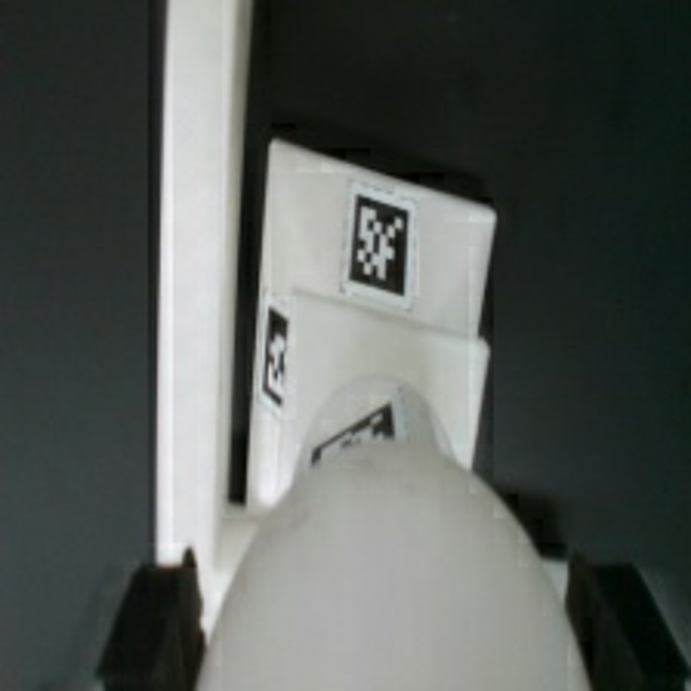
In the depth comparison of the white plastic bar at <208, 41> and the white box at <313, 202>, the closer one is the white plastic bar.
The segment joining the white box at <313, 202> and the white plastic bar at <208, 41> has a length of 2 inches.
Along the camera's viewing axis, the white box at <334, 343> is 5 inches out.
